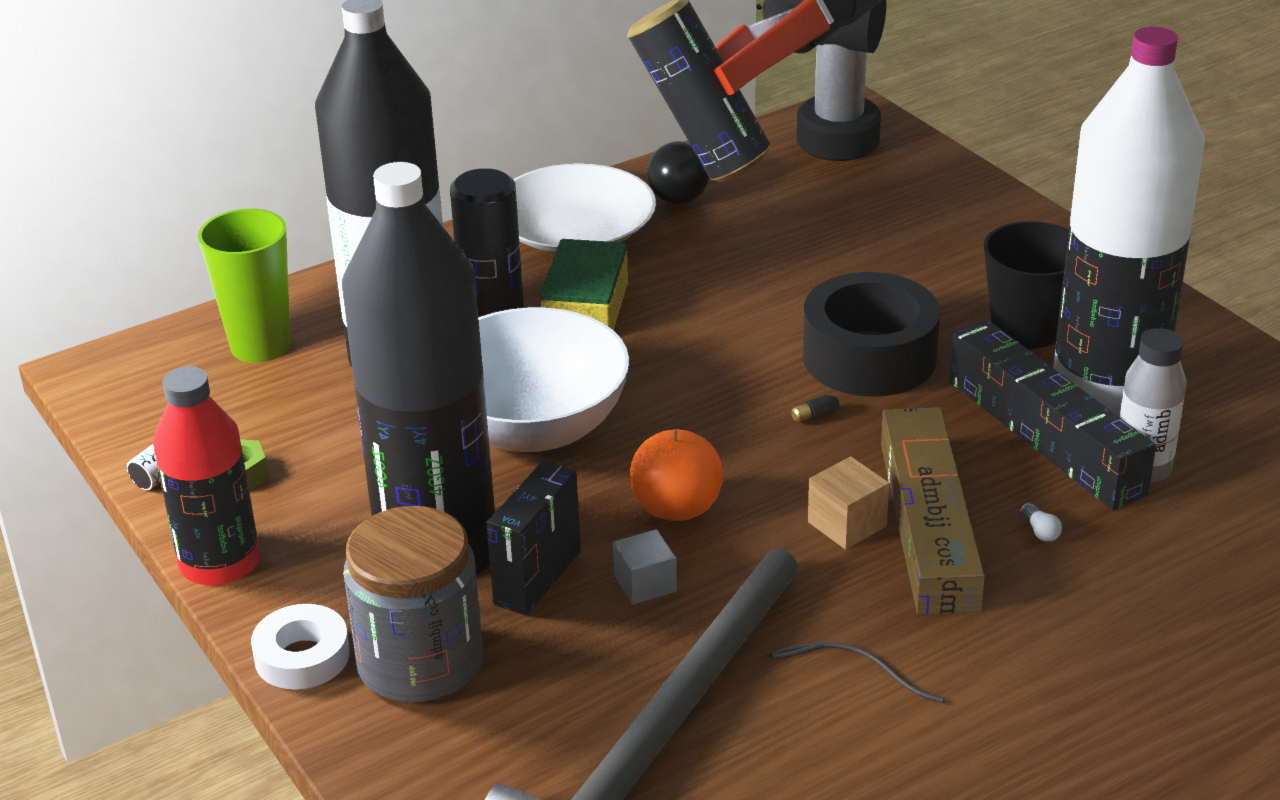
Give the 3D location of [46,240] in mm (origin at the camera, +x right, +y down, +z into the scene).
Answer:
(-543, -146, 1869)

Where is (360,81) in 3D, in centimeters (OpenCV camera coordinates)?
(-20.7, -23.6, 151.3)

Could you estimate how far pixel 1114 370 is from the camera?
5.089 feet

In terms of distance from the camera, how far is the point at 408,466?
4.550 feet

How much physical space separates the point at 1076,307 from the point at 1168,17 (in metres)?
2.210

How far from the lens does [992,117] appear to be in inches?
130.10

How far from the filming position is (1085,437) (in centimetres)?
150.0

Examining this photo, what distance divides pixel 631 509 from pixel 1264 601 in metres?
0.454

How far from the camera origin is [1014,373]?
1.561 m

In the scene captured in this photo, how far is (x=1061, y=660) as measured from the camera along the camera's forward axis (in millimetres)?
1375

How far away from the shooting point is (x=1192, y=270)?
2923 mm

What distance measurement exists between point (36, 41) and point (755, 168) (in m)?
0.656

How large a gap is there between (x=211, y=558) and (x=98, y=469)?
18.0 cm

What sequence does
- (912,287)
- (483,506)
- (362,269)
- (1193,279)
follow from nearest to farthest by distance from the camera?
1. (362,269)
2. (483,506)
3. (912,287)
4. (1193,279)

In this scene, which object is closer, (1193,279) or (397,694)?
(397,694)

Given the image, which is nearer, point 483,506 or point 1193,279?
point 483,506

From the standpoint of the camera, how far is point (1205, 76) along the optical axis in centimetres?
340.2
